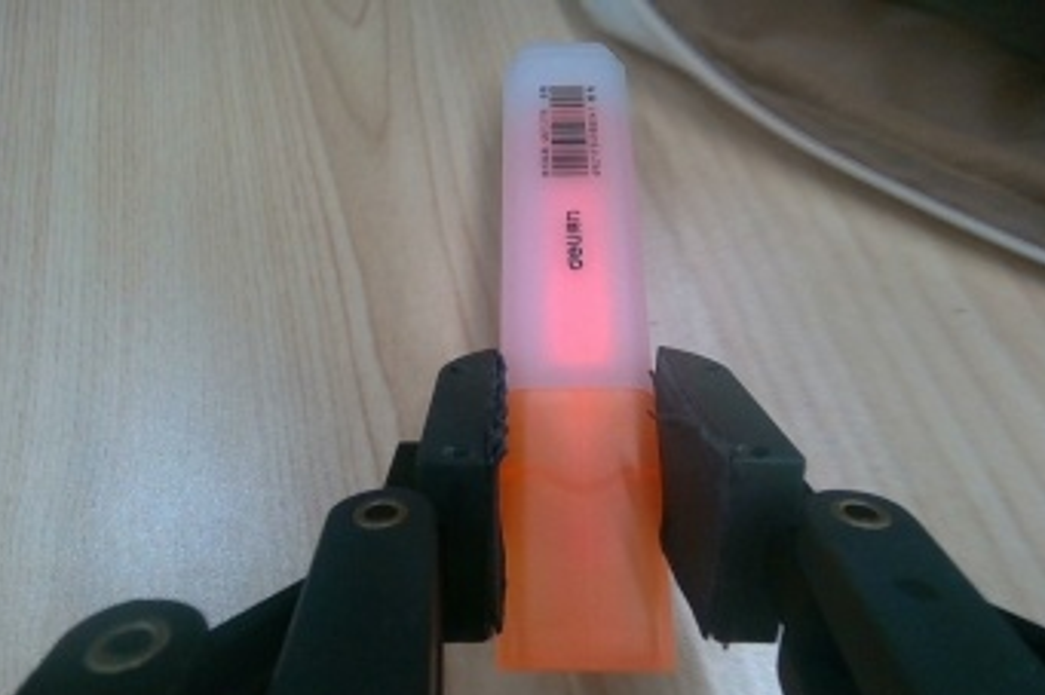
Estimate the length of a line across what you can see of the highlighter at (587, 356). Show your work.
True size ≈ 2.0 cm
Endpoints: (504, 356), (648, 356)
Size in pixels = 648 − 504 = 144 px
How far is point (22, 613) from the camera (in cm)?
11.7
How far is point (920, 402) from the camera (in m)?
0.13
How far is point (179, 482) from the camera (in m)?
0.12
